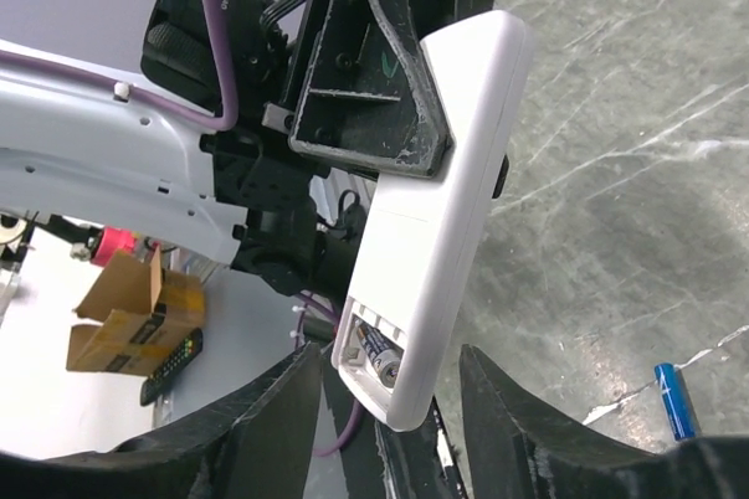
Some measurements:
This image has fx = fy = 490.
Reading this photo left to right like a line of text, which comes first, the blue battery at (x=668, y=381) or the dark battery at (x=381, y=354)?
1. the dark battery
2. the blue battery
1
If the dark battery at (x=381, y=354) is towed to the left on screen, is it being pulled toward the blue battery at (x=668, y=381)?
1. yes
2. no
2
